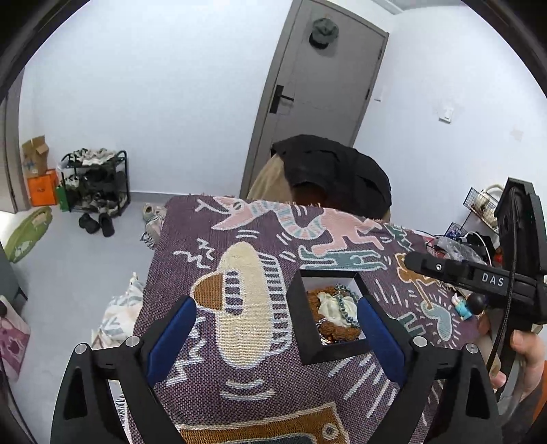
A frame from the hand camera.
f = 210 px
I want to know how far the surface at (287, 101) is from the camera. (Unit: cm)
Around 137 cm.
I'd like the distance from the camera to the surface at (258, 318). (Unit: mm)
Around 271 mm.
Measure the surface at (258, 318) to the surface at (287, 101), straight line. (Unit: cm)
Around 160 cm.
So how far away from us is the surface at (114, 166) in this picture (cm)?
Around 118 cm.
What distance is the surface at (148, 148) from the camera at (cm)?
Around 135 cm.
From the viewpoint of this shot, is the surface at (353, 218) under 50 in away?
Yes.
